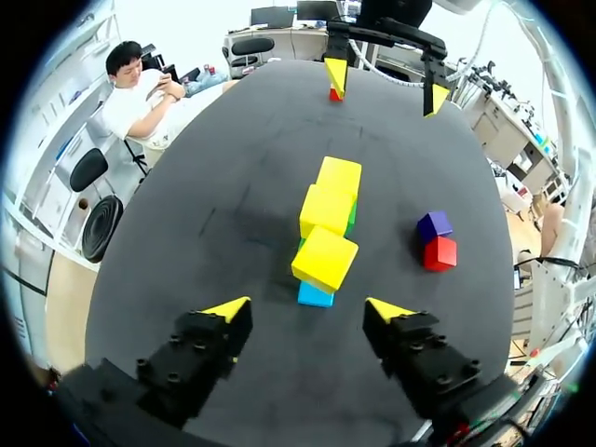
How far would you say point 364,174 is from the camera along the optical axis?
10.19 inches

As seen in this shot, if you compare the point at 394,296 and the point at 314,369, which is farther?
the point at 394,296

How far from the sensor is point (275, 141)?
285 millimetres

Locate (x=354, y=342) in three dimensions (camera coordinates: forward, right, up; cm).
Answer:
(16.7, 4.7, -11.3)

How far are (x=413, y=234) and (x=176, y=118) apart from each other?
114.0cm

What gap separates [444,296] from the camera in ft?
0.606

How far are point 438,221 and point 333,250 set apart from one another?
161 mm

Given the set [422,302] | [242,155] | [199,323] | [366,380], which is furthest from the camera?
[242,155]

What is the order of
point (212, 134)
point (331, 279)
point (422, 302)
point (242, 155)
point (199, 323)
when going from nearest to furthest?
point (199, 323), point (331, 279), point (422, 302), point (242, 155), point (212, 134)

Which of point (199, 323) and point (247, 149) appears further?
point (247, 149)

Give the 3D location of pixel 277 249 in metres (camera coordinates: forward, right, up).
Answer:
(0.209, -0.032, -0.023)

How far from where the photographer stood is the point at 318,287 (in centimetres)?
11.7

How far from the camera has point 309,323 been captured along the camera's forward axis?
176 mm

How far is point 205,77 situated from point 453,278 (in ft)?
7.189

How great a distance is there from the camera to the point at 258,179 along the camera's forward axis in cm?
25.0

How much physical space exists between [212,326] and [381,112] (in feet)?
1.452

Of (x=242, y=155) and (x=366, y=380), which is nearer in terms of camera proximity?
(x=366, y=380)

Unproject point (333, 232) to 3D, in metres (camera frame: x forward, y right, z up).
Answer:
(0.124, 0.017, -0.003)

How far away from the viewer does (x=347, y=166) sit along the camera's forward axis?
0.476ft

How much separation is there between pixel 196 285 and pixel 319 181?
171 mm

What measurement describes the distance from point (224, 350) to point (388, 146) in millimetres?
340

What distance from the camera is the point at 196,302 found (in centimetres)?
17.7

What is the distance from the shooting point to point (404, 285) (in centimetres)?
19.2
